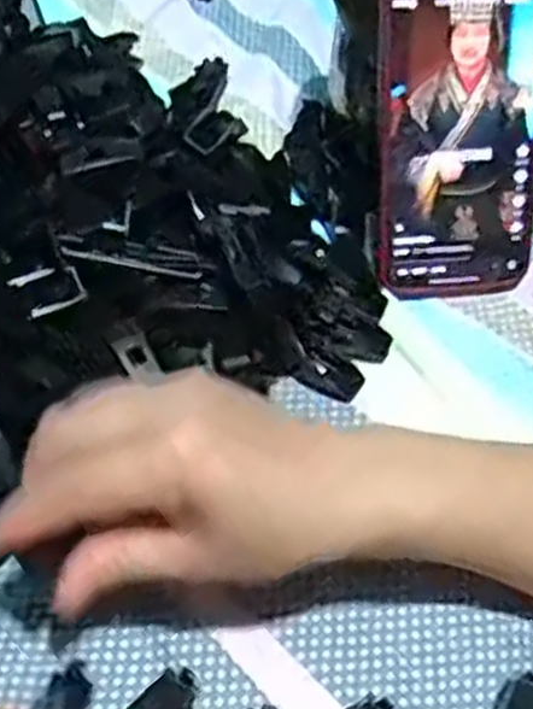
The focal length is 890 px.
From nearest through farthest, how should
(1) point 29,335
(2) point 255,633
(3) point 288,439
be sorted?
(3) point 288,439
(2) point 255,633
(1) point 29,335

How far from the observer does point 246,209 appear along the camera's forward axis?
0.446 meters

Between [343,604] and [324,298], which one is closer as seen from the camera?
[343,604]

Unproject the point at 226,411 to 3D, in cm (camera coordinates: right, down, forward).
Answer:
(-1.4, 2.0, 30.5)

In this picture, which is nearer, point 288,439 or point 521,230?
point 288,439

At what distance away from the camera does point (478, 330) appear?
0.436 m

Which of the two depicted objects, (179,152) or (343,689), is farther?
(179,152)

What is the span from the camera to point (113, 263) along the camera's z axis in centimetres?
40.2

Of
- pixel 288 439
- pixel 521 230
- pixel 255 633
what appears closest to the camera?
pixel 288 439

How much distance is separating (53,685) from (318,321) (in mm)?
197

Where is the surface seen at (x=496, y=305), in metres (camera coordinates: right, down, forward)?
(0.114, -0.024, 0.445)

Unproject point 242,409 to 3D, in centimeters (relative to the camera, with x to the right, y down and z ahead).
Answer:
(-0.8, 1.9, 30.8)

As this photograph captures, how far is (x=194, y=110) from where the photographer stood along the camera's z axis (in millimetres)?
476

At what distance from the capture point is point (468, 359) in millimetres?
429

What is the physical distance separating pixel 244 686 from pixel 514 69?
11.61 inches

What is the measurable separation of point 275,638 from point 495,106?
0.850 feet

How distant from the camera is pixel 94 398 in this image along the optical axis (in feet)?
1.027

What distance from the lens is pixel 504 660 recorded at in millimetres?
337

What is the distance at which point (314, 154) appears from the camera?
49.0 cm

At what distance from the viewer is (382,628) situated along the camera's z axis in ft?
1.133

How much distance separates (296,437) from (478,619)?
0.376 feet

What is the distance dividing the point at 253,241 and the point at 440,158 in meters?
0.095

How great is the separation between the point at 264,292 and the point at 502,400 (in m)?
0.123
